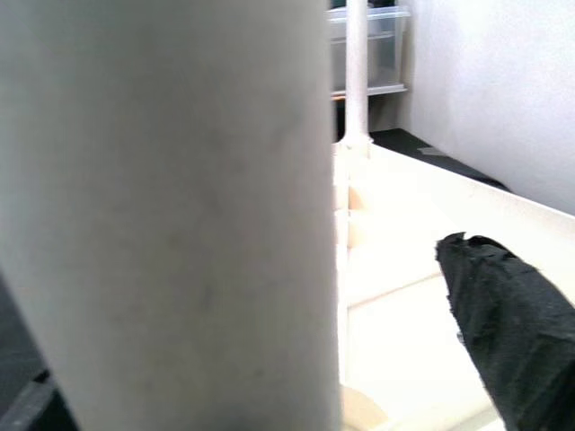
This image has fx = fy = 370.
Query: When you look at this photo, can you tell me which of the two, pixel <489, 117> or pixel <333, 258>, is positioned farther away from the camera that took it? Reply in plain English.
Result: I'd go with pixel <489, 117>.
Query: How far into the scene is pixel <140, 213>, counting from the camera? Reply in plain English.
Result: Depth: 0.047 meters.
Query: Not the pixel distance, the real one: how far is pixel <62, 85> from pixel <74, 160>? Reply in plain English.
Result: ~0.009 meters
